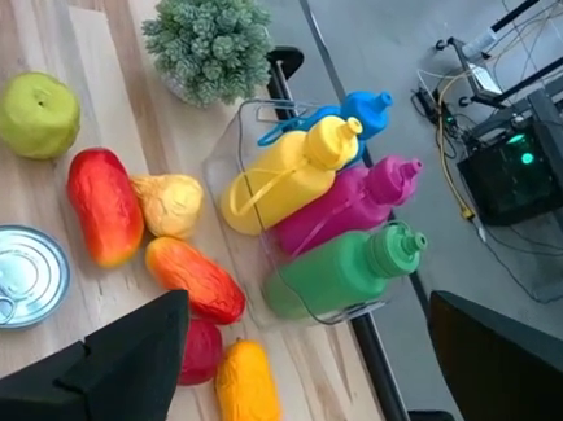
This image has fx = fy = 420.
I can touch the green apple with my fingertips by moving 8.3 inches to the left, 1.3 inches up and 11.2 inches forward.
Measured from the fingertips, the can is 12.4 inches away.
